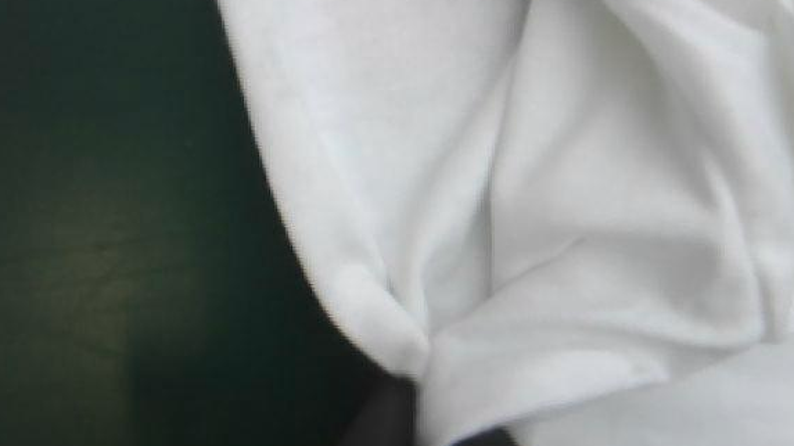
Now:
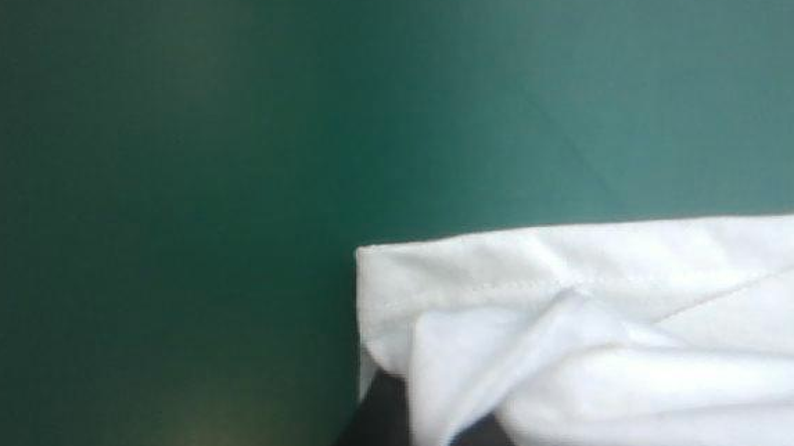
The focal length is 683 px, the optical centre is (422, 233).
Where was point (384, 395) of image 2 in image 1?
on the gripper
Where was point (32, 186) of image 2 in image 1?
out of view
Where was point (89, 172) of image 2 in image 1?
out of view
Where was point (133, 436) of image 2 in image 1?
out of view
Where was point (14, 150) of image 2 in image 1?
out of view
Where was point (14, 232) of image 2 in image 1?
out of view
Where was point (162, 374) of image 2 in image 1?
out of view
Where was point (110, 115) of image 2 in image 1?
out of view
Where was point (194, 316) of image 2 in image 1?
out of view
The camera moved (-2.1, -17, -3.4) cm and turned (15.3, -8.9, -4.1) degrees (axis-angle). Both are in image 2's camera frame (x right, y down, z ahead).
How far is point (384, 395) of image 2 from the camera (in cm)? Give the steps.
Match in image 1: it moves with the camera, so can't triangulate
Depth ≈ 10.2 cm
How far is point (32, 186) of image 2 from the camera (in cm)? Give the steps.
Match in image 1: out of view, so can't triangulate
Depth ≈ 18.9 cm
